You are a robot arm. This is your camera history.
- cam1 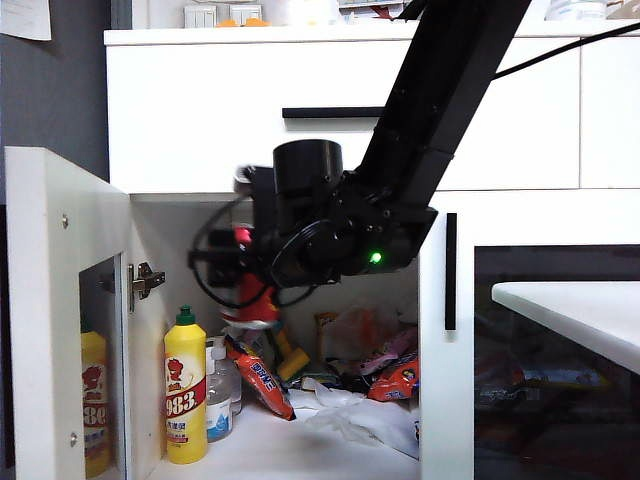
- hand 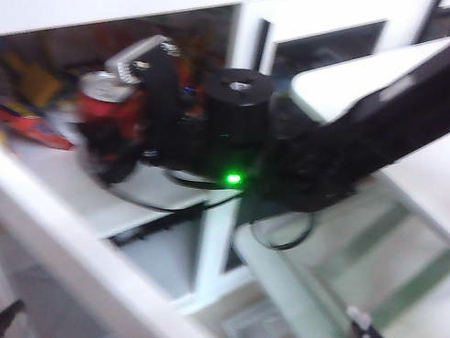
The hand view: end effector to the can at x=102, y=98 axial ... 32.2 centimeters.
